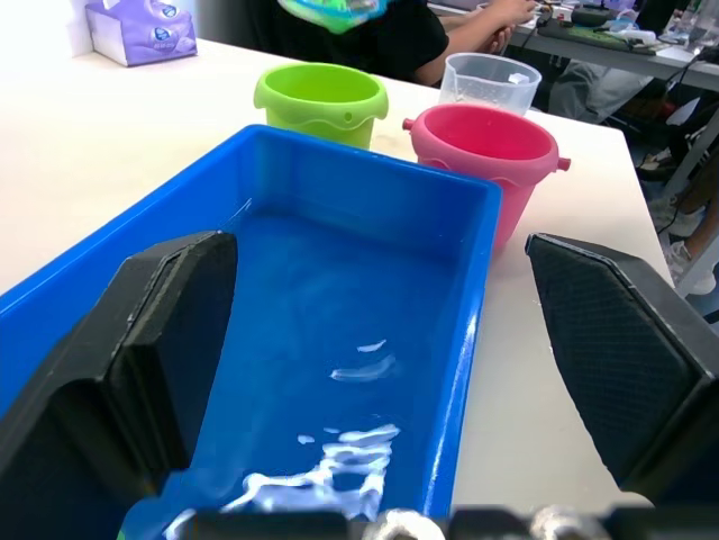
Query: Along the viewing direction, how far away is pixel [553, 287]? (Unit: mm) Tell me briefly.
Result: Maybe 88mm.
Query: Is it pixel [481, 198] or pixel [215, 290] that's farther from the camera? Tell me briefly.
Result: Pixel [481, 198] is more distant.
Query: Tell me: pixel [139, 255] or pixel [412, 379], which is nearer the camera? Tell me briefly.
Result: That would be pixel [139, 255].
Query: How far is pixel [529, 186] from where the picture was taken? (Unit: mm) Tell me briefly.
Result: It's 317mm away.
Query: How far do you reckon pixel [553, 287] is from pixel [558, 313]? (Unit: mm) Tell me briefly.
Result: It comes to 5mm.
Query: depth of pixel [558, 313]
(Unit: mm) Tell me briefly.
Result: Close to 86mm.
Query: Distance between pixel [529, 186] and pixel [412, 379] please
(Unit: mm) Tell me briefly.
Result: Approximately 173mm.
